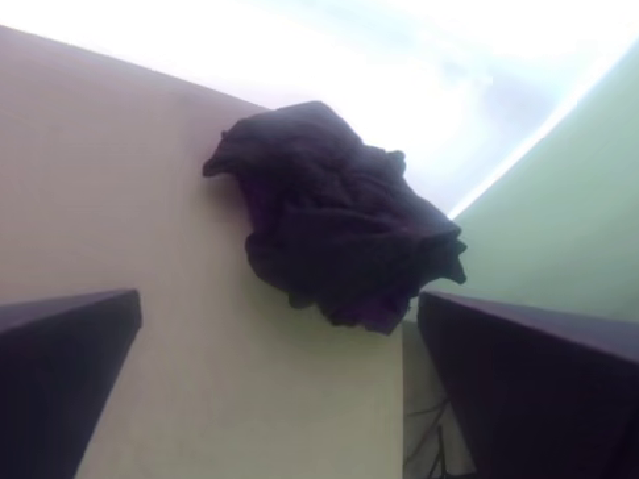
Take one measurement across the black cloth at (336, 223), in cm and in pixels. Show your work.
Actual size ≈ 27.5 cm
Opposite edges: (254, 116), (405, 312)
Size in the image = sqrt((405 - 254)^2 + (312 - 116)^2) = 247 px
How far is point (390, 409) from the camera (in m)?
0.428
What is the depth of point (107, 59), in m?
0.573
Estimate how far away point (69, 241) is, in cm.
41.1
